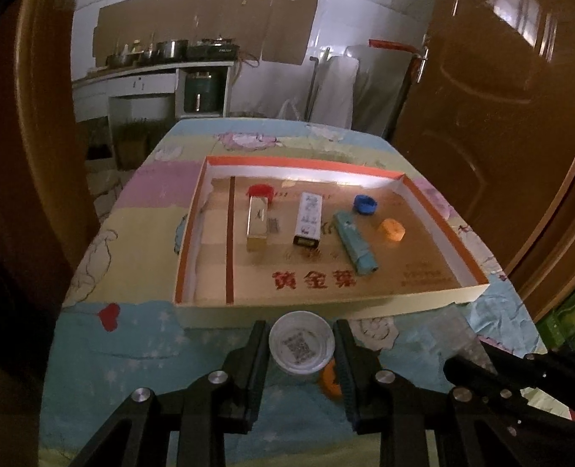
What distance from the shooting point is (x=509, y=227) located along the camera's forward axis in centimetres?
47.8

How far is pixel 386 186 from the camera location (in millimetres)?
380

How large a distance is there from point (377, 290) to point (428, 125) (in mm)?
907

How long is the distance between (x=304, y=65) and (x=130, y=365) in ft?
7.129

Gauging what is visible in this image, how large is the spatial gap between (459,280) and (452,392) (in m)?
0.243

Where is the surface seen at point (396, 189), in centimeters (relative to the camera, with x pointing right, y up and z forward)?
(16.9, 7.2, 37.9)

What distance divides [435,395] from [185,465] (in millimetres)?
78

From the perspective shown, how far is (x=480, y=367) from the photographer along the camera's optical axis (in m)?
0.102

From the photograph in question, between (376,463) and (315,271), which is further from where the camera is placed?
(315,271)

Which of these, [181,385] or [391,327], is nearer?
[181,385]

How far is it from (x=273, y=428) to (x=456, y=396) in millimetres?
118

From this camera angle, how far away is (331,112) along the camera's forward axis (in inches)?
53.57

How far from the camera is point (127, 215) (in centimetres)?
25.6

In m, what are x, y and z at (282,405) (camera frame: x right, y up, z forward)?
(-0.004, -0.110, 0.141)

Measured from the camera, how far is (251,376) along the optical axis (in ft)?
0.254

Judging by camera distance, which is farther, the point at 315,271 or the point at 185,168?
the point at 185,168

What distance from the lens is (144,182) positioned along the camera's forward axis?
314 mm

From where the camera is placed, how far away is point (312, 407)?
142 millimetres

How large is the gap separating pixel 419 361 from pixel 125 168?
2011mm

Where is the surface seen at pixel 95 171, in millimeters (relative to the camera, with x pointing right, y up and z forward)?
(-1471, 517, 1546)

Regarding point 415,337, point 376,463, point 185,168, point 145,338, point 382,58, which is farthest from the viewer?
point 382,58

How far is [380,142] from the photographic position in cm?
61.8

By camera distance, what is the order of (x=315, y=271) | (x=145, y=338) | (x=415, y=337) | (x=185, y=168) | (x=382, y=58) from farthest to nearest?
(x=382, y=58) > (x=185, y=168) > (x=315, y=271) > (x=415, y=337) > (x=145, y=338)
